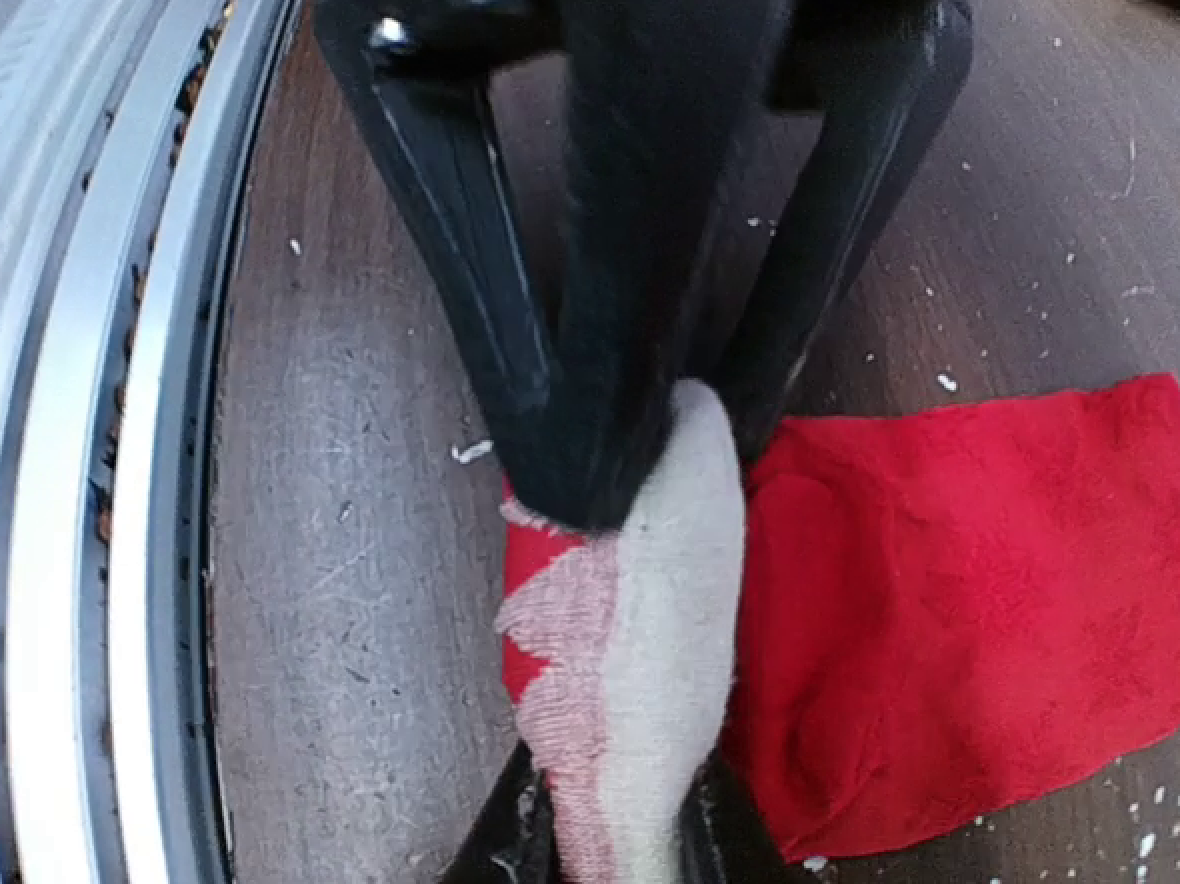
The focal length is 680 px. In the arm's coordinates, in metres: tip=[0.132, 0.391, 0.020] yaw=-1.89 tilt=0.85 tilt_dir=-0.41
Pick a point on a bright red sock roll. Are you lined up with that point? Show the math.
Bright red sock roll: at (991, 599)
Where the gripper would land if it went straight down: (617, 765)
Error right in the picture ≈ 0.071 m
Error up in the picture ≈ 0.022 m
Picture right, in the arm's axes = (cos(yaw), sin(yaw)) = (cos(-1.89), sin(-1.89)) = (-0.314, -0.949)
Picture up, in the arm's axes = (-sin(yaw), cos(yaw)) = (0.949, -0.314)
Move = error right × picture right + error up × picture up = 0.071 × (-0.314, -0.949) + 0.022 × (0.949, -0.314) = (-0.001, -0.074) m
Target = tip + move = (0.132, 0.391) + (-0.001, -0.074) = (0.131, 0.317) m
Length of the move = √((-0.001)² + (-0.074)²) = 0.074 m
Lined up (within 0.02 m)? 0.074 ≥ 0.02, so no
